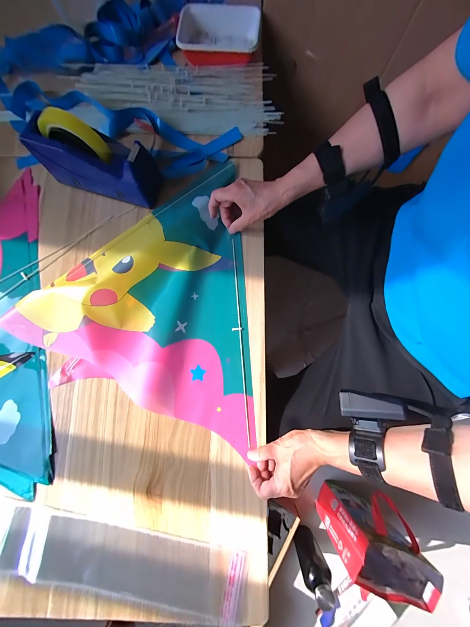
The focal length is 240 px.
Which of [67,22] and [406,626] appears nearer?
[67,22]

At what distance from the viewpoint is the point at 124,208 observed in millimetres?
467

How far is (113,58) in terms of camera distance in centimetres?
53.4

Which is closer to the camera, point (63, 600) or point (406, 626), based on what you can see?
point (63, 600)

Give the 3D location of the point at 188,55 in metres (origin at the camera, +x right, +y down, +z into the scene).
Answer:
(-0.103, -0.569, 0.520)

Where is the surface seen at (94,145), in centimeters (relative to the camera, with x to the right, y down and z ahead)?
(-22.6, -27.1, 37.9)

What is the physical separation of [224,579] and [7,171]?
842mm

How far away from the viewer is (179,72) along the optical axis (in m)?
0.523

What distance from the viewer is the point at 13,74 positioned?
526mm

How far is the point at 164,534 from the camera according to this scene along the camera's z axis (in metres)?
0.356

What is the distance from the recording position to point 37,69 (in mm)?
533

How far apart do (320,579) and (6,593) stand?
2.260 feet

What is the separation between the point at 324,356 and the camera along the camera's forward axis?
1.475 feet

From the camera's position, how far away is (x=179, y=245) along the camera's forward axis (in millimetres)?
422

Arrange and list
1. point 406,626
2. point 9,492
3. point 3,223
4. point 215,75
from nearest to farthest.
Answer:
1. point 9,492
2. point 3,223
3. point 215,75
4. point 406,626

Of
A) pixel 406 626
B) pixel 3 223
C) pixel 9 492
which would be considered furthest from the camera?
pixel 406 626

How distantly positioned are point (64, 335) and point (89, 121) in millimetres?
476

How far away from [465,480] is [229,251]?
1.355 ft

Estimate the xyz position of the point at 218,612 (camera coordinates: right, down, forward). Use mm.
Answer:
(-24, 429, 338)

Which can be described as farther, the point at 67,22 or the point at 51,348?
the point at 67,22

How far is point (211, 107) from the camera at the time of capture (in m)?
0.507

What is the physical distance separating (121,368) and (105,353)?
0.037 metres

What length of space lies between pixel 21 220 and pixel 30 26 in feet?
1.600
